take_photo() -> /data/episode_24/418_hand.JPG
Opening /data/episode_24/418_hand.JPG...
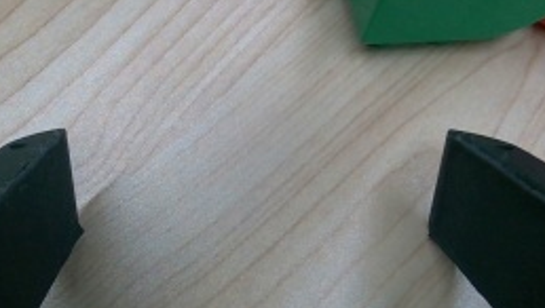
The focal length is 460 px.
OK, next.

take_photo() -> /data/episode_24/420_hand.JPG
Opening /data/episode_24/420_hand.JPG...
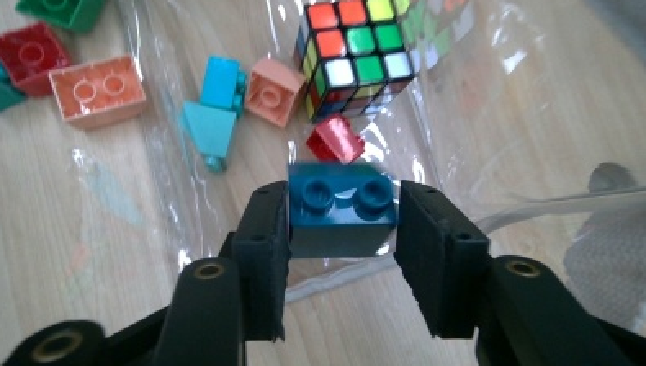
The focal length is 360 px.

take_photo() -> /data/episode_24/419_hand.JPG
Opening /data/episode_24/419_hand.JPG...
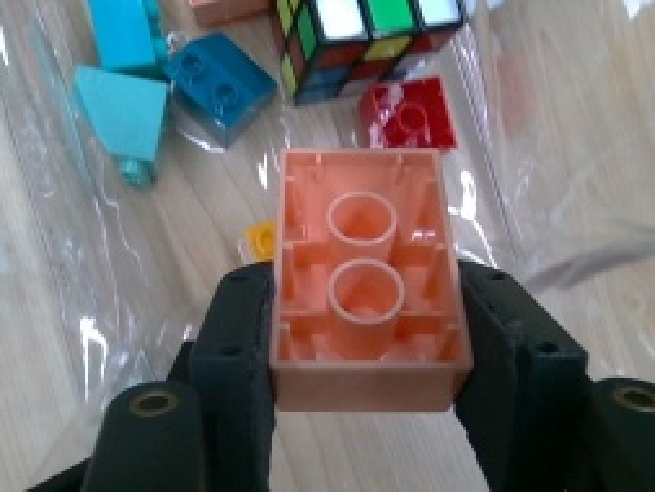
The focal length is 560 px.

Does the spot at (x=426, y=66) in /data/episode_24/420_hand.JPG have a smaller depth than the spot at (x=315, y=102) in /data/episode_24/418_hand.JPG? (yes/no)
no
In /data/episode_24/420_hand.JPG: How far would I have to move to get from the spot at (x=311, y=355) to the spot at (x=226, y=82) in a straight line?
18.0 centimetres
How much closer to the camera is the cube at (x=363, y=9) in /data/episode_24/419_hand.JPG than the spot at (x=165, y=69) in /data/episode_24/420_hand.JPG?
4.5 centimetres
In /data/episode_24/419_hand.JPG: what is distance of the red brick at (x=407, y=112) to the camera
23.7 centimetres
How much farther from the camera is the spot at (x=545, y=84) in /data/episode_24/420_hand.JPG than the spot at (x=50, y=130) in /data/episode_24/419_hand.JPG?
8.6 centimetres
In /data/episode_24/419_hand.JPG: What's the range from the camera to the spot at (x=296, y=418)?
23.1 centimetres
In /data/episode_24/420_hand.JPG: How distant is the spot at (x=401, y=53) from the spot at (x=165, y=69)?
15.6 centimetres
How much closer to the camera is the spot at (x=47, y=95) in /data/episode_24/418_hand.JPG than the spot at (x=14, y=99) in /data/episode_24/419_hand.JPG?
10.9 centimetres
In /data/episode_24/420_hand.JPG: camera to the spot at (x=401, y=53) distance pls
21.4 centimetres
